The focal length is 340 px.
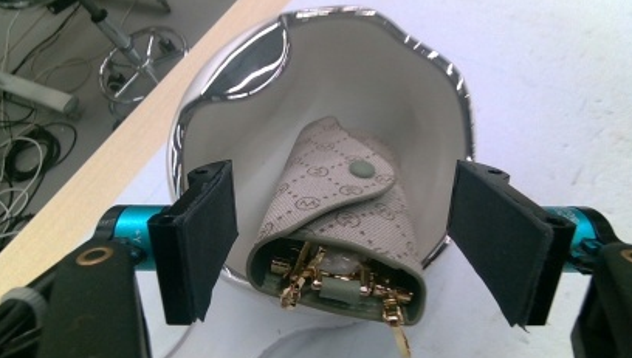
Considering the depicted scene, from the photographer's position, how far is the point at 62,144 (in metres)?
1.17

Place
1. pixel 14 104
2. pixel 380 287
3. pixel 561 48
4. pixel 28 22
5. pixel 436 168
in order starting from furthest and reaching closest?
1. pixel 28 22
2. pixel 14 104
3. pixel 561 48
4. pixel 436 168
5. pixel 380 287

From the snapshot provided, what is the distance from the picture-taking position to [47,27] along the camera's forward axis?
1482 mm

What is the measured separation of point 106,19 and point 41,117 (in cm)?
59.7

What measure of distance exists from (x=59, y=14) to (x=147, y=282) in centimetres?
184.9

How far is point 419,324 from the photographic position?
0.18 meters

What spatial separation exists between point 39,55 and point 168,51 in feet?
2.27

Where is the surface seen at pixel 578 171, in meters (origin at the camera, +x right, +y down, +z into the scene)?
(0.160, -0.005, 0.205)

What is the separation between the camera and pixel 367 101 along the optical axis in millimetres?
180

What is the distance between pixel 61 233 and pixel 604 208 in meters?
0.39

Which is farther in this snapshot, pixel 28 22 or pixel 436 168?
pixel 28 22

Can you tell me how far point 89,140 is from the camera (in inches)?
45.51

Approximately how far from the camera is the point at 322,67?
172 mm

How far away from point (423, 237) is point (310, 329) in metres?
0.09

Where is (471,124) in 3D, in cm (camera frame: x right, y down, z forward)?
(6.6, -2.3, 14.3)

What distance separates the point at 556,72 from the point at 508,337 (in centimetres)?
18.3

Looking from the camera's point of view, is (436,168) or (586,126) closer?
(436,168)

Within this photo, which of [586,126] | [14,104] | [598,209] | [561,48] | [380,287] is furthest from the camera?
[14,104]

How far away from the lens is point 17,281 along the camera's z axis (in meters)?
0.26

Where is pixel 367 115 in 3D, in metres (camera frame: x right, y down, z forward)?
(0.028, -0.035, 0.183)

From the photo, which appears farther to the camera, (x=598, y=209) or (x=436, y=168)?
(x=598, y=209)

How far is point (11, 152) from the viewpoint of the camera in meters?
1.18

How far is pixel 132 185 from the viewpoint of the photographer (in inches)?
10.19
